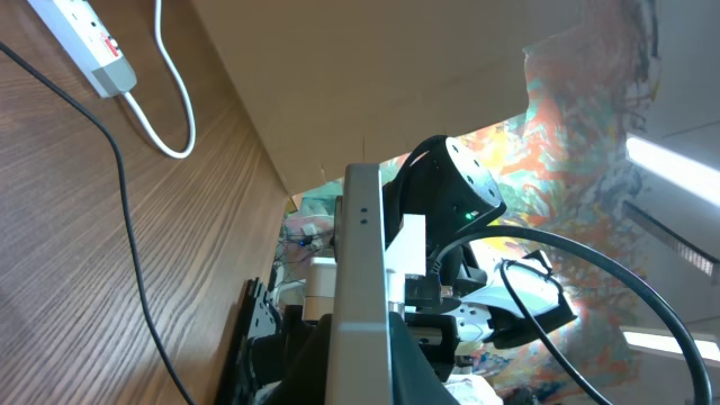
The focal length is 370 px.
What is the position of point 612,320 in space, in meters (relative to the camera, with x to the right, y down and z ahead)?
(2.252, 1.044, 3.228)

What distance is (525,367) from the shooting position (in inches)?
139.37

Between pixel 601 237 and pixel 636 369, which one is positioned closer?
pixel 601 237

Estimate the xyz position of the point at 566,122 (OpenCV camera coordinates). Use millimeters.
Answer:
(1343, -532, 2365)

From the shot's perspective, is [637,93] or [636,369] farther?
[636,369]

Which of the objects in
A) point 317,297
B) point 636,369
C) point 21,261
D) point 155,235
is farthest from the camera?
point 636,369

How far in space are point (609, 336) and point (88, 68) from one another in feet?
13.59

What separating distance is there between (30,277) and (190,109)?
36.9 centimetres

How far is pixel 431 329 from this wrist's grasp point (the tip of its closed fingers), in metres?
0.13

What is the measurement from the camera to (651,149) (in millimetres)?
2160

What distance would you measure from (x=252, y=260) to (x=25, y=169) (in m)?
0.38

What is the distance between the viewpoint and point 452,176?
0.22 m

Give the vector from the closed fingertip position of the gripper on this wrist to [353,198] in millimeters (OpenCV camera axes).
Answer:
(-1, -35, 5)

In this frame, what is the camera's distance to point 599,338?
10.911 ft

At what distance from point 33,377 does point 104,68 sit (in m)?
0.31

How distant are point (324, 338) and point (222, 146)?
65.5cm

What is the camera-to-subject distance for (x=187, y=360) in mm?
414

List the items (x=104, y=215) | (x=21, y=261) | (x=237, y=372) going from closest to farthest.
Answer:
(x=21, y=261) < (x=104, y=215) < (x=237, y=372)

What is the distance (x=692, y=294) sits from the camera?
3.03 metres

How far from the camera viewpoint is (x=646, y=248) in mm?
2877

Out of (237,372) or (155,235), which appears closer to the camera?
(155,235)

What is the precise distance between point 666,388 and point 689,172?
8.366 feet

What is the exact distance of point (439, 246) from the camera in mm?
244

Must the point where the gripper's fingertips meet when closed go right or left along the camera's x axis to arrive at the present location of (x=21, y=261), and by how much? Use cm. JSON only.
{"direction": "left", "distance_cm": 25.7}

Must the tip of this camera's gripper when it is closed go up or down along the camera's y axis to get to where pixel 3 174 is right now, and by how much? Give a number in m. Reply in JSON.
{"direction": "up", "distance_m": 0.056}

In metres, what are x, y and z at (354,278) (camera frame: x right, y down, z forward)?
(-0.001, 0.016, 0.078)

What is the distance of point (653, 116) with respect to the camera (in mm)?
2387
